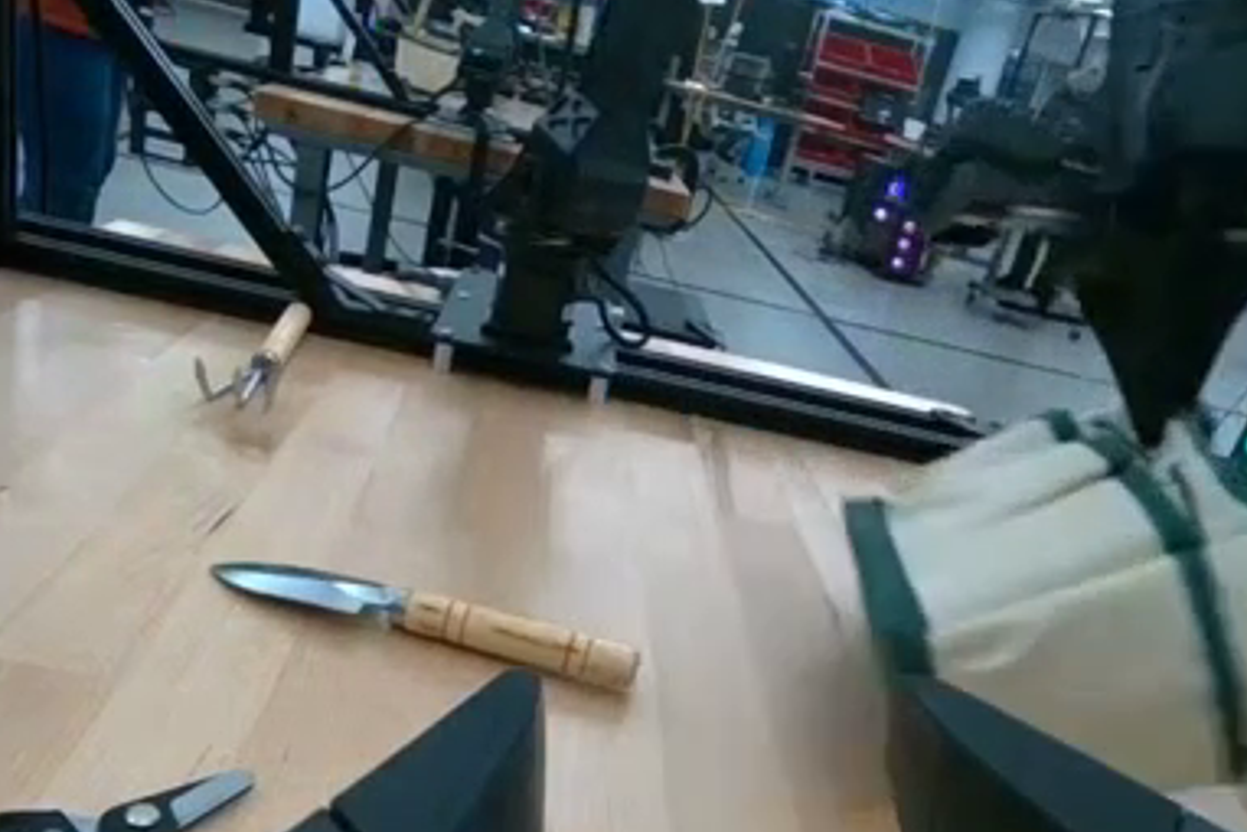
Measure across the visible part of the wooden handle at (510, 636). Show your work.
Real size ≈ 9.1 cm
Edge pixels: (405, 607), (635, 672)
Size in the image = sqrt((635 - 405)^2 + (672 - 607)^2) = 239 px
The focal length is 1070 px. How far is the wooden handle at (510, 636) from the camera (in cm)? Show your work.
Depth = focal length * real size / size in the image = 1070 * 9.1 / 239 = 40.7 cm
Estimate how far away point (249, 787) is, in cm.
31.2
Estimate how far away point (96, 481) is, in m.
0.45
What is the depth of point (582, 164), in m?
0.64
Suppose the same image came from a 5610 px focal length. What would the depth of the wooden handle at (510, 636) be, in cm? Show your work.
Depth = focal length * real size / size in the image = 5610 * 9.1 / 239 = 213.6 cm
